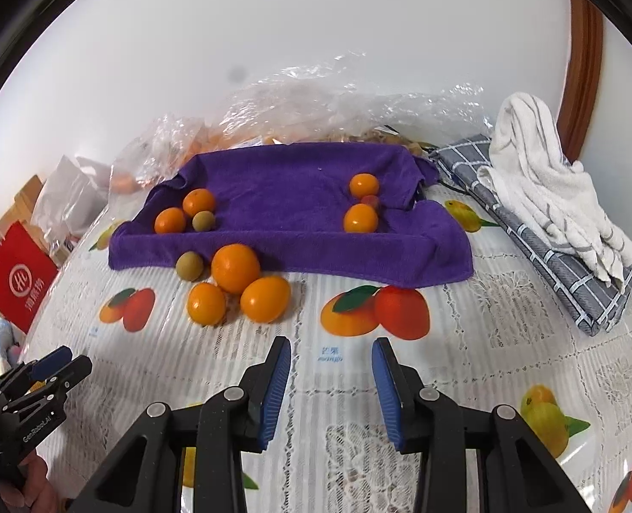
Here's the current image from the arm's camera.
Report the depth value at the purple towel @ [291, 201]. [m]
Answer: 0.304 m
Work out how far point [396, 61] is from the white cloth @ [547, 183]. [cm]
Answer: 31.0 cm
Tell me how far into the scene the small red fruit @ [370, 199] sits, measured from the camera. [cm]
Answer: 25.9 cm
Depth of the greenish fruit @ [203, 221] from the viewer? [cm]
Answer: 26.8 cm
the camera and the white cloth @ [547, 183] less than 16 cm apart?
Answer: No
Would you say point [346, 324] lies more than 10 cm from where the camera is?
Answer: Yes
